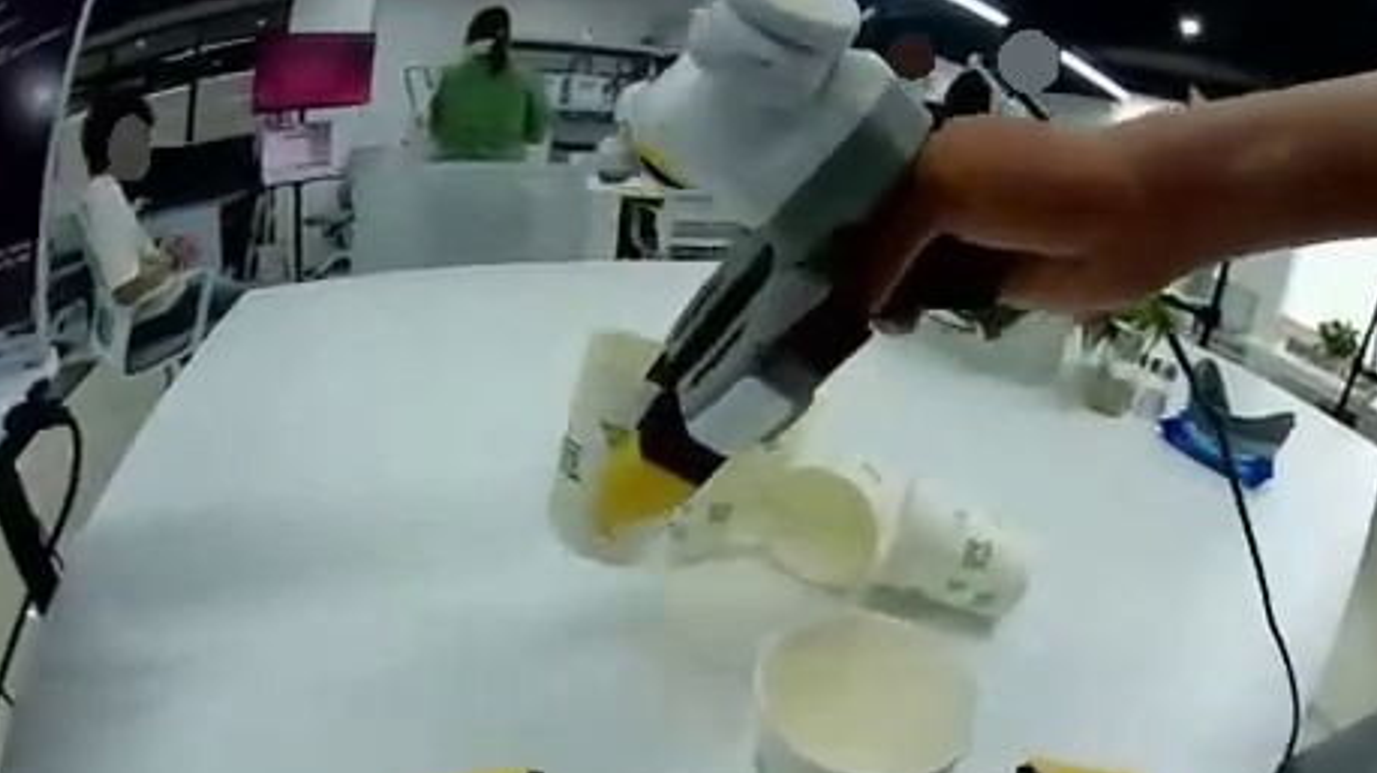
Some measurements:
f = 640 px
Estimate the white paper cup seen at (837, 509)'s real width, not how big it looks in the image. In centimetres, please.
My estimate is 7.4 centimetres.

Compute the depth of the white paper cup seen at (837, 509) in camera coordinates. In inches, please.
Estimated at 14.5 inches.

